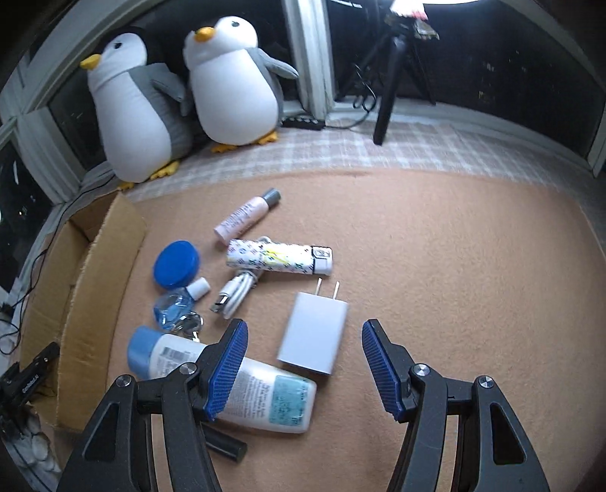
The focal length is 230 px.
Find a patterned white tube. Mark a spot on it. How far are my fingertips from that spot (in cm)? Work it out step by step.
Where the fingertips would meet: at (306, 327), depth ≈ 12.9 cm
Patterned white tube: at (280, 259), depth ≈ 17.4 cm
Ahead = object depth − fingertip depth = 17.4 − 12.9 = 4.5 cm
Right of the fingertips ≈ -1.9 cm
Down from the fingertips ≈ -3.9 cm
Total distance = √(ahead² + right² + down²) = √(4.5² + (-1.9)² + (-3.9)²) = 6.3 cm
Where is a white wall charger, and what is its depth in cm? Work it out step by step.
Position in the image: (314, 333)
Opposite edges: (289, 317), (343, 332)
Apparent span = √((343 − 289)² + (332 − 317)²) = 56 px
Real span ≈ 3.4 cm
Depth = focal length × real span ÷ apparent span = 230 × 3.4 ÷ 56 = 14.0 cm
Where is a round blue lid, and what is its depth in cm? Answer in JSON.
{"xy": [175, 262], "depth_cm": 19.3}
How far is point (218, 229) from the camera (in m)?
0.195
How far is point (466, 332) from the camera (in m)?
0.139
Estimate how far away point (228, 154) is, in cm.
30.5
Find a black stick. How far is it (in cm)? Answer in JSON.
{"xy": [225, 446], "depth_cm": 10.8}
